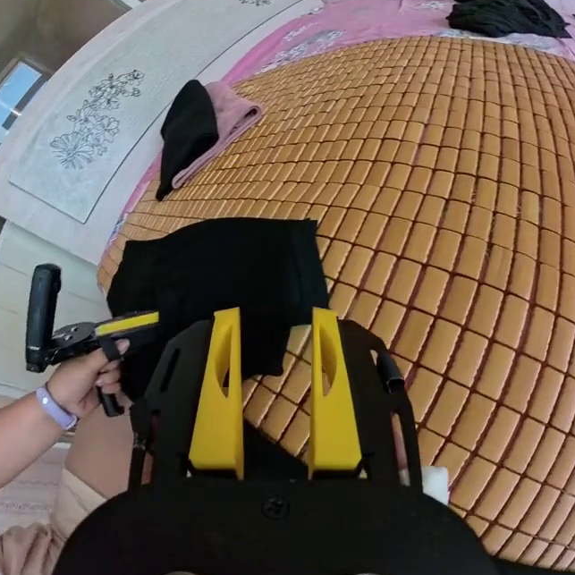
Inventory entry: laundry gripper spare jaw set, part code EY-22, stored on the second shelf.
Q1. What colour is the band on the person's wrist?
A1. The wristband is light purple.

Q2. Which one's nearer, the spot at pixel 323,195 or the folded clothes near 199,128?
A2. The spot at pixel 323,195.

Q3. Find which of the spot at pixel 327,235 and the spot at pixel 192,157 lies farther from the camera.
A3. The spot at pixel 192,157.

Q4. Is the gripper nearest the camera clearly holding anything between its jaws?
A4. No, its jaws are open and nothing is clearly gripped between them.

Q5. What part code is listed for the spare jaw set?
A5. The part code listed is EY-22.

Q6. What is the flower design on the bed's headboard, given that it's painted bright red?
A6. The flower design isn't bright red; it is drawn in grey or dark outlines on a pale panel.

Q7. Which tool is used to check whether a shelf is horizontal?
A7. A spirit level.

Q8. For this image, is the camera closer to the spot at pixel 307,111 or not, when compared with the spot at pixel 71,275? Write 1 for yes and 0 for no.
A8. 1

